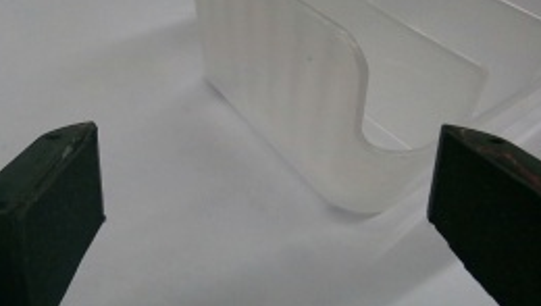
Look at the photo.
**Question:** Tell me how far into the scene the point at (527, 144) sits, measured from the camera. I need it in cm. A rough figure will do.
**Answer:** 25 cm.

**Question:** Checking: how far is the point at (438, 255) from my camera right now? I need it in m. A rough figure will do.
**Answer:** 0.20 m.

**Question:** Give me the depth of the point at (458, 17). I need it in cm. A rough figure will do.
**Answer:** 23 cm.

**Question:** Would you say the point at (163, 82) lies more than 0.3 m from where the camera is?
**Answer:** No.

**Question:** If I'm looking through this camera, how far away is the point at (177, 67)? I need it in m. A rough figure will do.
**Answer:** 0.26 m.

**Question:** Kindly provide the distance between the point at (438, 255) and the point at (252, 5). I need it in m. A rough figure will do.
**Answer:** 0.13 m.

